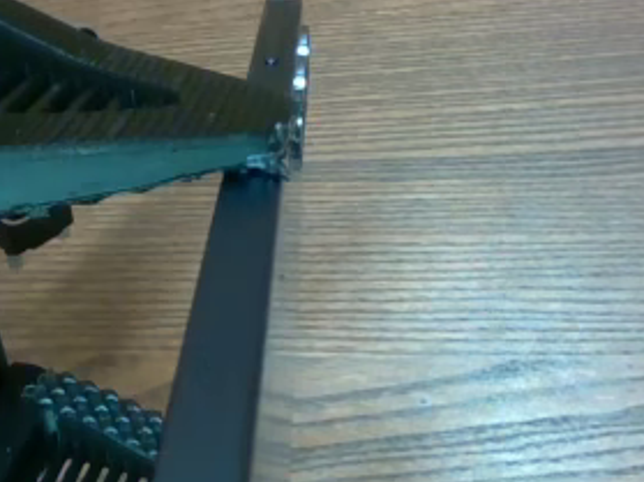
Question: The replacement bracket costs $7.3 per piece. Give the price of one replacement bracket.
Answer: $7.3

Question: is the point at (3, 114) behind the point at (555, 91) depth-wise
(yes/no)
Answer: No

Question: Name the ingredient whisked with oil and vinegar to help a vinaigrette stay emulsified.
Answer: Mustard

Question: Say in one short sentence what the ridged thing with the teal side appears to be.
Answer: It appears to be a finger of the gripper.

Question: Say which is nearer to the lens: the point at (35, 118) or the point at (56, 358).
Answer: That's the point at (35, 118).

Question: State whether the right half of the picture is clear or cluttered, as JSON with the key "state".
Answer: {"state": "clear"}

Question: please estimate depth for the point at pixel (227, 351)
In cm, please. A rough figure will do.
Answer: It's roughly 8 cm from the lens.

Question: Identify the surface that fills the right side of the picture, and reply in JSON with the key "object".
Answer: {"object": "wood-grain surface"}

